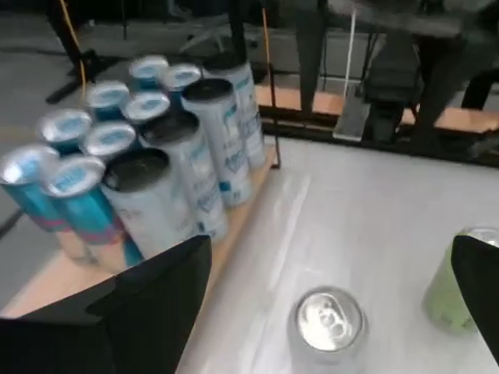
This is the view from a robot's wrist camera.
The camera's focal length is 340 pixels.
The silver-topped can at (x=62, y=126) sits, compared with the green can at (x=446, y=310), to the left in the photo.
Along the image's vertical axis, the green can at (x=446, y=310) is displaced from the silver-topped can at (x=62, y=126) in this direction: down.
